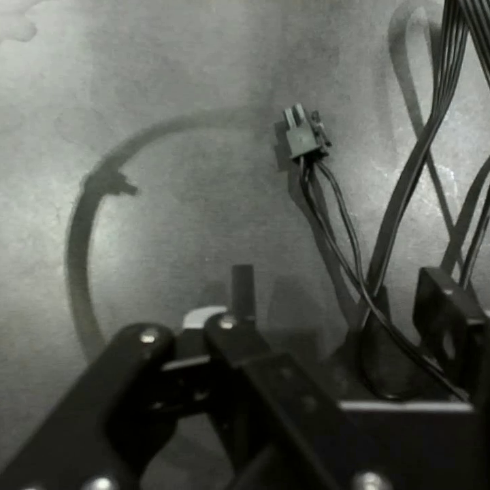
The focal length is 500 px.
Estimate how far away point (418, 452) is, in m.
0.09
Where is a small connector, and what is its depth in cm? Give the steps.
Position in the image: (307, 137)
Opposite edges: (299, 104), (312, 156)
Span in the image = √((312 - 299)² + (156 - 104)²) = 54 px
True span ≈ 2.3 cm
Depth = focal length × true span / span in the image = 500 × 2.3 / 54 = 21.3 cm
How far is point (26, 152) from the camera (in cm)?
21.1
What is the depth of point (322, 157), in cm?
20.5
